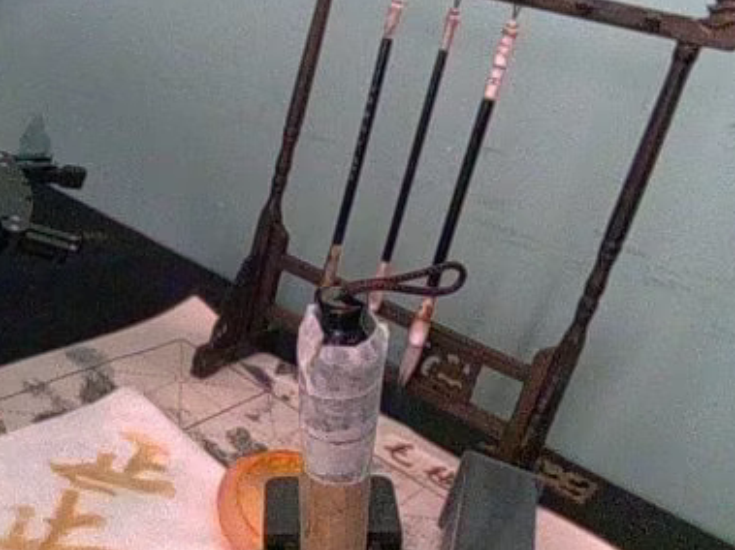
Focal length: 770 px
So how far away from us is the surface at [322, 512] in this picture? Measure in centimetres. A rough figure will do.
14 cm

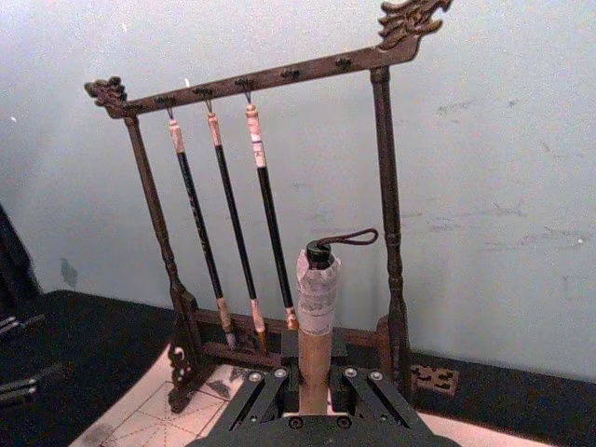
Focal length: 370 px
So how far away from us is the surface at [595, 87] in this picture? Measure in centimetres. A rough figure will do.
29 cm

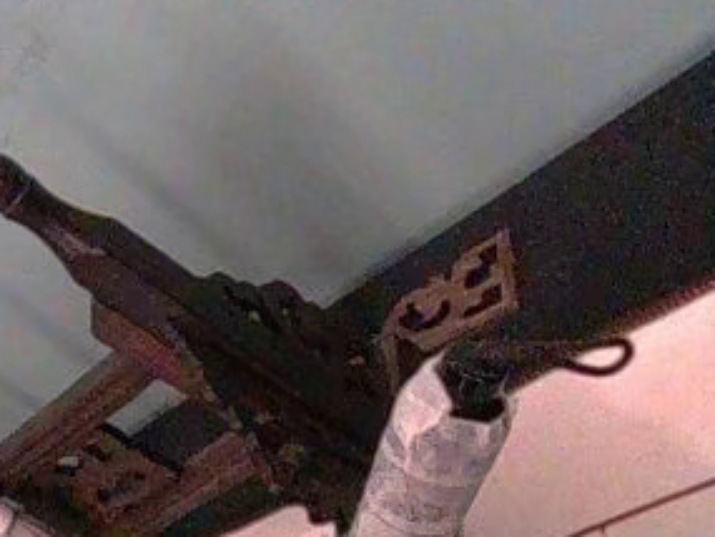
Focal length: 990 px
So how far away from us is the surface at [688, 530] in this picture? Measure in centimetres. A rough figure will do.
24 cm

